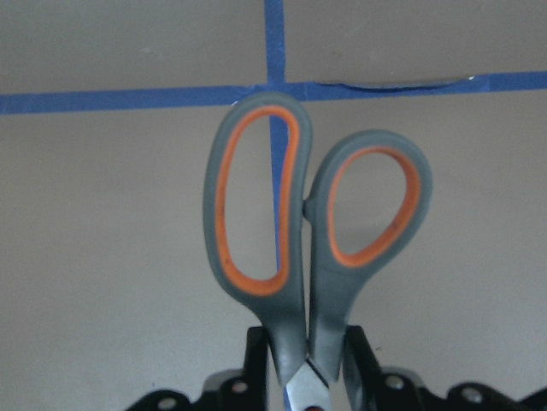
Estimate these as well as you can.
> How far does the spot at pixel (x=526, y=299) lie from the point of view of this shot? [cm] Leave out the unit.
25.1
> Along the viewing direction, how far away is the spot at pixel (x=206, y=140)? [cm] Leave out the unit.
21.6
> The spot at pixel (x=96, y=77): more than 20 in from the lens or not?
No
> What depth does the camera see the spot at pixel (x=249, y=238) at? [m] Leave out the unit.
0.228
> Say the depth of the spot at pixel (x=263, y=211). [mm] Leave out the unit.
226
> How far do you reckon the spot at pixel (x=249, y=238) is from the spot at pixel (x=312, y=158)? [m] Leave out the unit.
0.058
